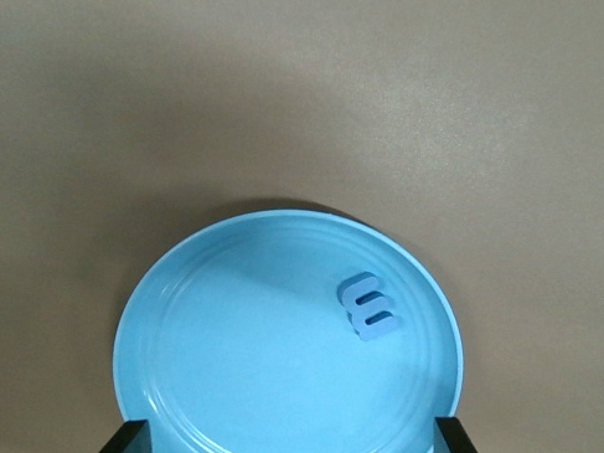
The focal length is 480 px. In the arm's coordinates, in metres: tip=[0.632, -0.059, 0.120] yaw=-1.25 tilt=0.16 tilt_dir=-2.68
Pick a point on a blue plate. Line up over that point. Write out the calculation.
Blue plate: at (236, 372)
Going straight down, the gripper lands at: (299, 297)
Gap right in the picture ~ -0.039 m
Gap up in the picture ~ -0.048 m
Picture right, in the arm's axes = (cos(yaw), sin(yaw)) = (cos(-1.25), sin(-1.25)) = (0.315, -0.949)
Picture up, in the arm's axes = (-sin(yaw), cos(yaw)) = (0.949, 0.315)
Move = gap right * picture right + gap up * picture up = -0.039 * (0.315, -0.949) + (-0.048) * (0.949, 0.315) = (-0.058, 0.022) m
New position = tip + move = (0.632, -0.059) + (-0.058, 0.022) = (0.574, -0.037) m
Length of the move = sqrt((-0.058)**2 + 0.022**2) = 0.062 m
Lined up before moving (within 0.02 m)? 0.062 >= 0.02, so no
